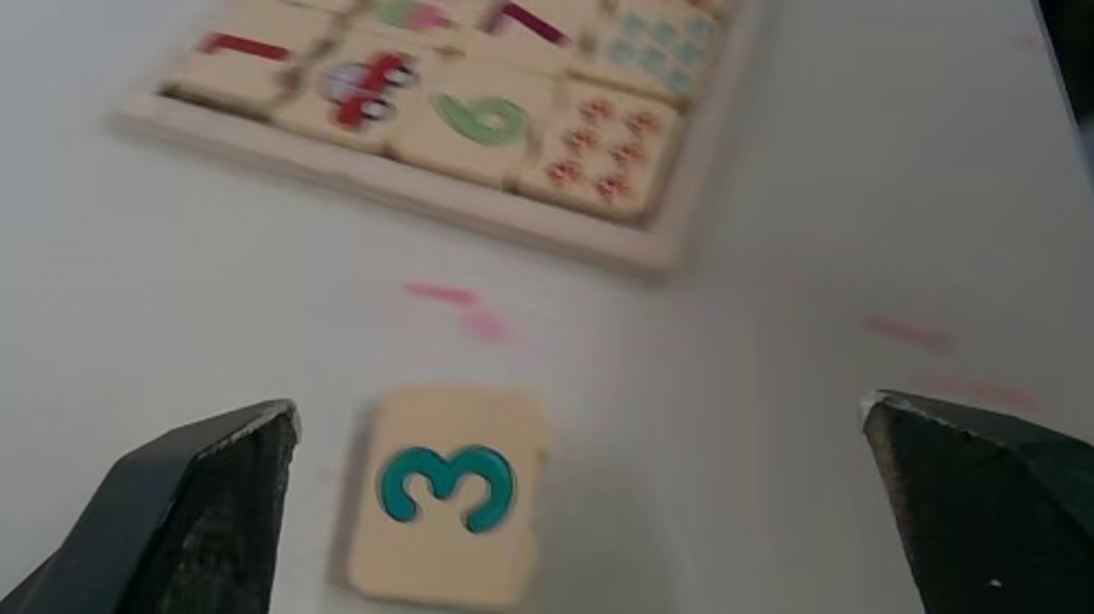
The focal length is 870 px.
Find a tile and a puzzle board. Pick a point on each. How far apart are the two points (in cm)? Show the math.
Tile: pixel (445, 518), depth: about 13.6 cm
Puzzle board: pixel (505, 40), depth: about 20.3 cm
Offset in the image plane: about 9.8 cm
Depth offset = 20.3 - 13.6 = 6.7 cm
Straight-line distance = sqrt(offset in the image plane^2 + depth offset^2) = sqrt(9.8^2 + 6.7^2) = 11.9 cm
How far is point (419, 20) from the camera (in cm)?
20.7
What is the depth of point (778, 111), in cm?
20.0
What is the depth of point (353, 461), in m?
0.14
